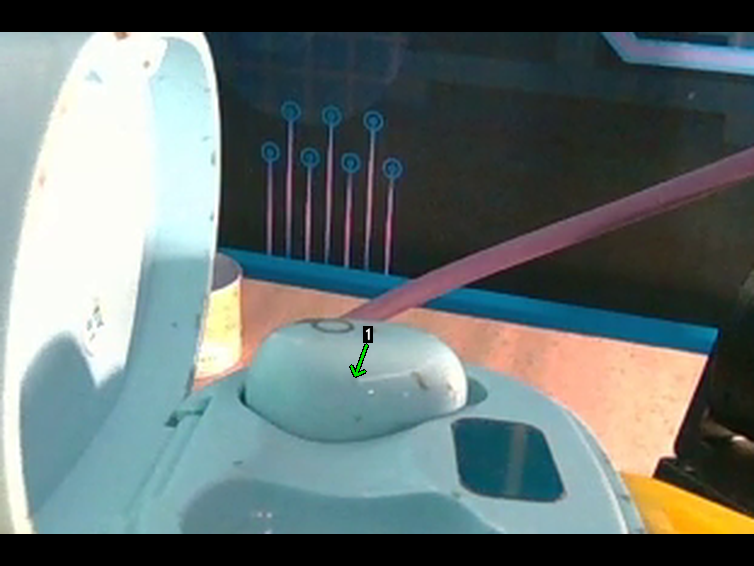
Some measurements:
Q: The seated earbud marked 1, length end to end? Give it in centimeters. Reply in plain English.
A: Roughly 2.0 cm at its longest.
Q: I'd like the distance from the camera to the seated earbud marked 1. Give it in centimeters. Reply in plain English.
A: The seated earbud marked 1 sits about 8.4 cm away.
